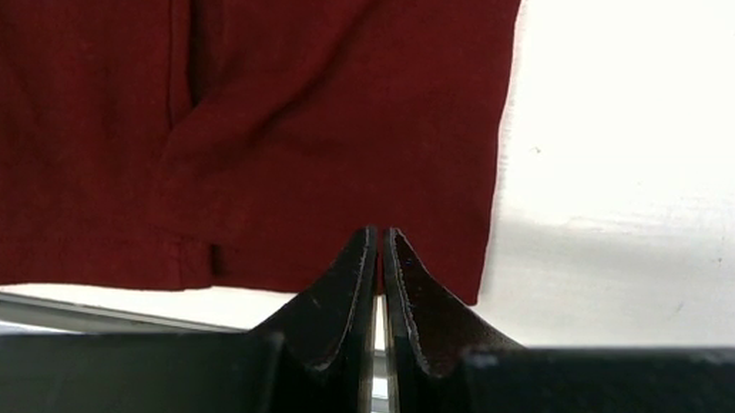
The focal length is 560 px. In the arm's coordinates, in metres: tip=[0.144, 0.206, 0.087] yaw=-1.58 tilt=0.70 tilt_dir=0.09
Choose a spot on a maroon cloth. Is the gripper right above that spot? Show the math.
Maroon cloth: at (215, 49)
Spot straight below the gripper: (395, 187)
Error right in the picture: about -0.067 m
Error up in the picture: about 0.053 m
Picture right, in the arm's axes = (cos(yaw), sin(yaw)) = (cos(-1.58), sin(-1.58)) = (-0.009, -1.000)
Picture up, in the arm's axes = (-sin(yaw), cos(yaw)) = (1.000, -0.009)
Move = error right * picture right + error up * picture up = -0.067 * (-0.009, -1.000) + 0.053 * (1.000, -0.009) = (0.054, 0.067) m
Goal = tip + move = (0.144, 0.206) + (0.054, 0.067) = (0.198, 0.273) m
Distance to move = sqrt(0.054^2 + 0.067^2) = 0.086 m
Lined up (within 0.02 m)? 0.086 >= 0.02, so no
